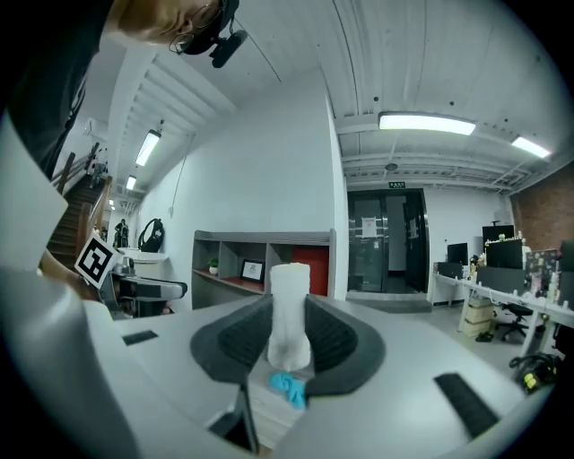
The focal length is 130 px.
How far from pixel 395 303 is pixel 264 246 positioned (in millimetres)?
3259

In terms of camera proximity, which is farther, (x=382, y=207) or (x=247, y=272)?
(x=382, y=207)

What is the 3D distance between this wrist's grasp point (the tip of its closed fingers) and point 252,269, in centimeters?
65.6

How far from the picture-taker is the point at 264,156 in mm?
836

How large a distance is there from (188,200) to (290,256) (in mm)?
1311

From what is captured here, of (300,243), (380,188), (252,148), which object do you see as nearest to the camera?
(300,243)

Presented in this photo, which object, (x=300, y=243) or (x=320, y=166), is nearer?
(x=300, y=243)

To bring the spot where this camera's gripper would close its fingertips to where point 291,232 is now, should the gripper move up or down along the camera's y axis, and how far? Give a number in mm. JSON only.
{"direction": "up", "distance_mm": 36}

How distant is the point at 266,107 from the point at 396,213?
3556mm

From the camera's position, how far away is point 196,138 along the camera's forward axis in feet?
5.04

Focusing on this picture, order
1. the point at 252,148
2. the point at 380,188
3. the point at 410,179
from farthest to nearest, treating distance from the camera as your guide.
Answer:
the point at 380,188
the point at 410,179
the point at 252,148

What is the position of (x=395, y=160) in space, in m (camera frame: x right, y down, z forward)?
(1.769, -1.167, 1.827)

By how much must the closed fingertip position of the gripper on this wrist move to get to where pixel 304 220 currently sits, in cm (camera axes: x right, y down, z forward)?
(7.0, -9.2, 54.5)

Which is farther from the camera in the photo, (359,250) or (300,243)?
(359,250)

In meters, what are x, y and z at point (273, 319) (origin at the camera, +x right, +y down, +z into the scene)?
(-0.015, 0.074, 0.098)

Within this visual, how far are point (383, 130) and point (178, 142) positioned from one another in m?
3.38

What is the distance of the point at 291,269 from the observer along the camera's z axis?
0.340 ft

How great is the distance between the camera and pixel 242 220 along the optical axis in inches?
32.11

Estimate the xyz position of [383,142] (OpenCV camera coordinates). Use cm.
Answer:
(144.6, -137.1, 166.2)

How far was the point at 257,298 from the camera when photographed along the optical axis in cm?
9.8

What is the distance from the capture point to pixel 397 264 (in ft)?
9.04

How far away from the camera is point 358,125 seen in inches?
50.92

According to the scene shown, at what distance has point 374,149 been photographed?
1.86 m

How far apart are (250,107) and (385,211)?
335.3cm

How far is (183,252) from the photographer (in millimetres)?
1122

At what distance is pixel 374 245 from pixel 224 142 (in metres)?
3.40

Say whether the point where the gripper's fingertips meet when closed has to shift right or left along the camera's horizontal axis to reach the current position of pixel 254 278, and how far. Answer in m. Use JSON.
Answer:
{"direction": "left", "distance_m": 0.191}
